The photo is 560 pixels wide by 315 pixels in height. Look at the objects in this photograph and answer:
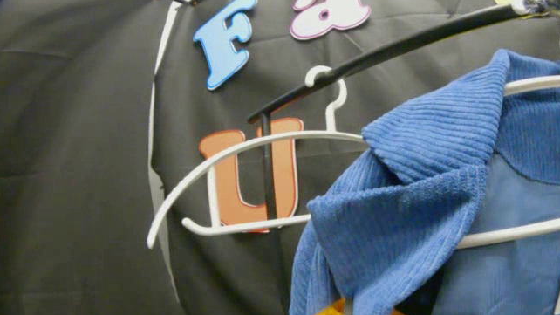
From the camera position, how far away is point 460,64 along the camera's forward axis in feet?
1.64

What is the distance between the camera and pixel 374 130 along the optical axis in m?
0.12

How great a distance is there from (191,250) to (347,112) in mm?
608

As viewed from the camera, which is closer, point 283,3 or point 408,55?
point 408,55

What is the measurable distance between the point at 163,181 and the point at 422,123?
824mm

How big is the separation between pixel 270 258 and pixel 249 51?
631mm

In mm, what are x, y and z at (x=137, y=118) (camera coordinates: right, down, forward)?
(-435, -136, 752)

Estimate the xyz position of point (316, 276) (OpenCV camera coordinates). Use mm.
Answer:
(16, 69, 131)

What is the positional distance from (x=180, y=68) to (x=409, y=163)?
2.992 ft

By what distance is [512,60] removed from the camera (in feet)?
0.36

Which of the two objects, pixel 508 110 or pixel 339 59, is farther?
pixel 339 59

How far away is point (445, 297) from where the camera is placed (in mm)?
111

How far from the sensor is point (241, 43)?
763 mm

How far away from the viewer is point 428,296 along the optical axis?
119 millimetres

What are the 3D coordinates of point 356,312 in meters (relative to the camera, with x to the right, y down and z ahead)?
(0.028, 0.075, 0.098)

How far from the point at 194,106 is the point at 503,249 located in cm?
82.8

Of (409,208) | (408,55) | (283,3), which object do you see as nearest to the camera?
(409,208)

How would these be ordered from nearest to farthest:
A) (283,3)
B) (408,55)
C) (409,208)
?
(409,208), (408,55), (283,3)

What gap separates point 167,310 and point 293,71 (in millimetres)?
820

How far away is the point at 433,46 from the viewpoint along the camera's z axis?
1.742 feet

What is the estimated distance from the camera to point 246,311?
0.68 meters

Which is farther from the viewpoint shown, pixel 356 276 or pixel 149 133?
pixel 149 133

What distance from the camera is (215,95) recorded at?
779 millimetres
